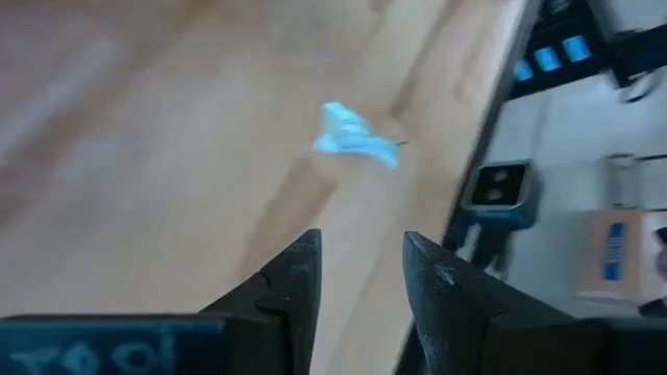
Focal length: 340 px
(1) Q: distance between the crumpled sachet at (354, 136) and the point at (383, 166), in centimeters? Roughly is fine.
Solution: Best guess: 3 cm.
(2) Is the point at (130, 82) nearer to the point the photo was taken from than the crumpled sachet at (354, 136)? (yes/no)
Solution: yes
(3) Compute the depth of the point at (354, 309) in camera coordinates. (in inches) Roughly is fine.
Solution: Roughly 8 in.
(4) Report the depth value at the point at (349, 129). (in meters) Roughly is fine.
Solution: 0.22 m from the camera.
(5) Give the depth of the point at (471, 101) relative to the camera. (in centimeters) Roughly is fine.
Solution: I'd estimate 31 cm.
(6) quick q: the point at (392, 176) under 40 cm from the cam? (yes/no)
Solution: yes
